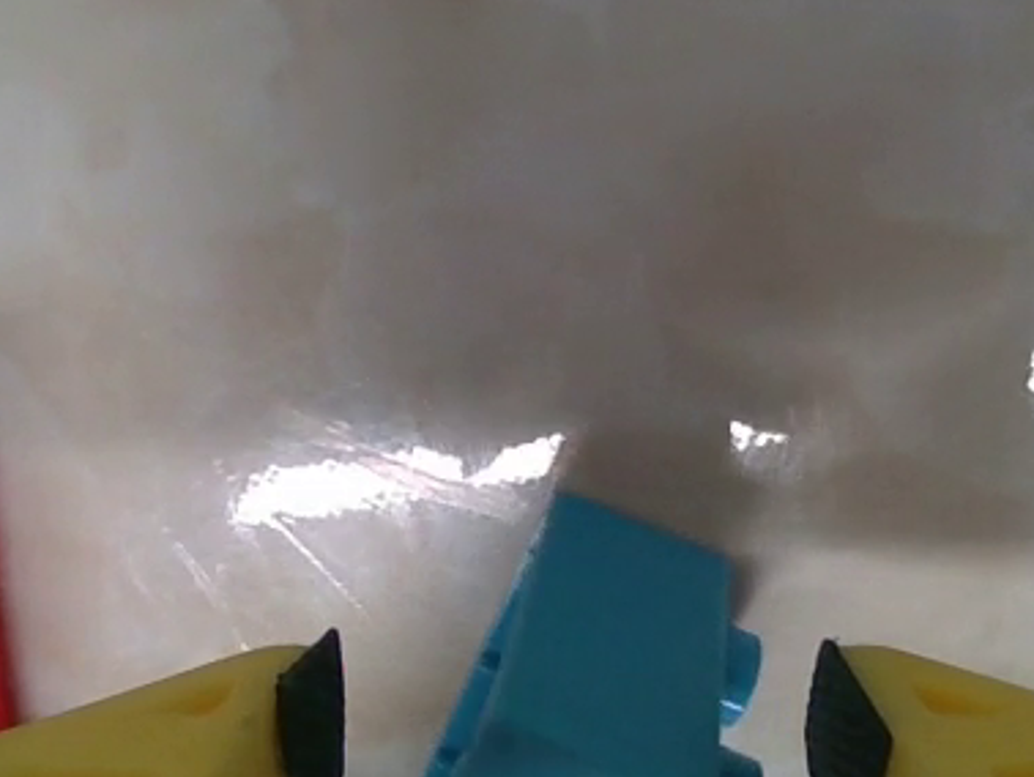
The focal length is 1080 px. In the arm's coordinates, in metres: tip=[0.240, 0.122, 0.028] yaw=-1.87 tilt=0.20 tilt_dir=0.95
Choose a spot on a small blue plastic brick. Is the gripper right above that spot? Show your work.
Small blue plastic brick: at (581, 772)
Spot straight below the gripper: (574, 697)
Error right in the picture ≈ 0.003 m
Error up in the picture ≈ 0.001 m
Picture right, in the arm's axes = (cos(yaw), sin(yaw)) = (cos(-1.87), sin(-1.87)) = (-0.295, -0.956)
Picture up, in the arm's axes = (-sin(yaw), cos(yaw)) = (0.956, -0.295)
Move = error right · picture right + error up · picture up = 0.003 · (-0.295, -0.956) + 0.001 · (0.956, -0.295) = (0.000, -0.003) m
Target = tip + move = (0.240, 0.122) + (0.000, -0.003) = (0.240, 0.119) m
Distance to move = √(0.000² + (-0.003)²) = 0.003 m
Lined up (within 0.02 m)? 0.003 < 0.02, so yes
